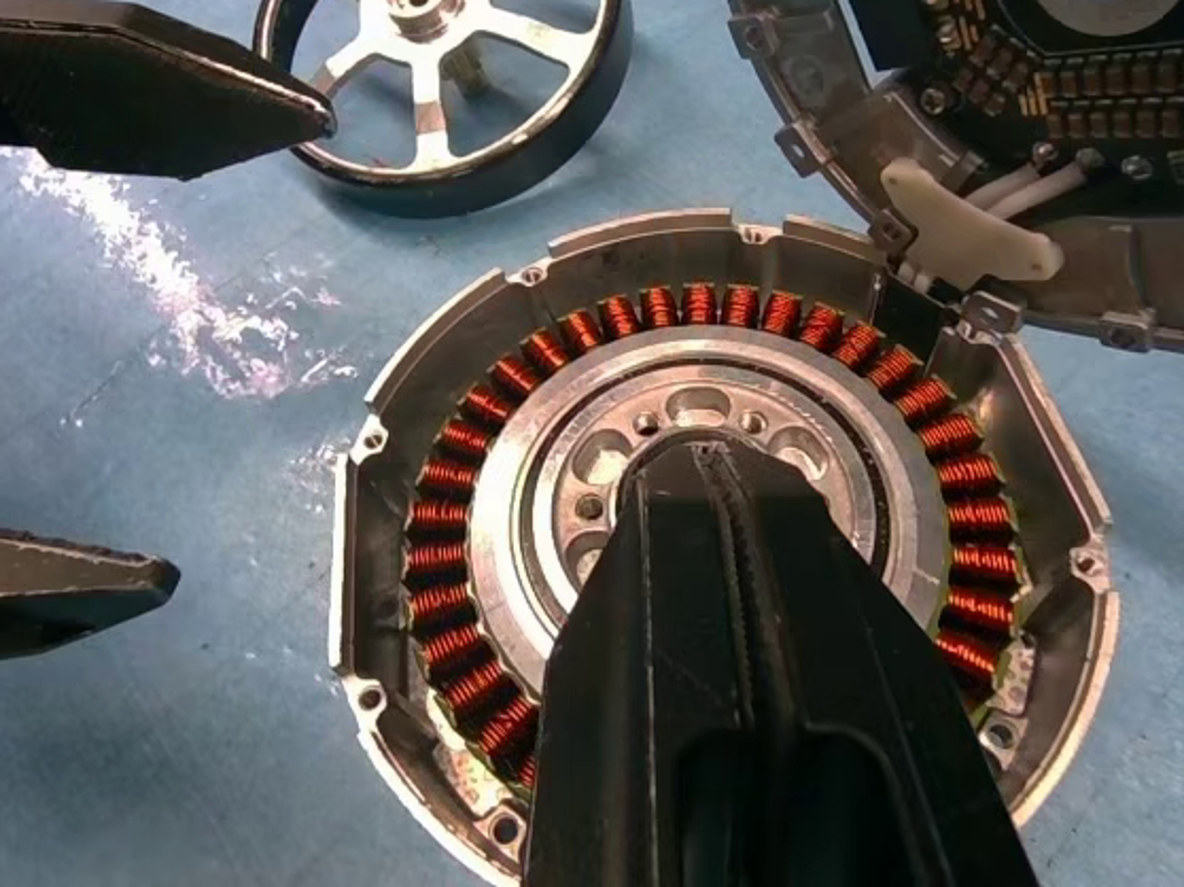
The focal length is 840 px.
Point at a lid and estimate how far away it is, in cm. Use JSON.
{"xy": [1047, 96], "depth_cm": 9.2}
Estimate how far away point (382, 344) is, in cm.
17.0
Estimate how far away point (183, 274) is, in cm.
18.7
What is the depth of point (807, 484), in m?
0.09
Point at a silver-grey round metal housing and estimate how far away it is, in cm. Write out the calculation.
Position in the image: (423, 5)
Edge pixels: (255, 41), (631, 41)
Apparent span = 631 - 255 = 376 px
Actual span ~ 8.5 cm
Depth = focal length * actual span / apparent span = 840 * 8.5 / 376 = 19.0 cm
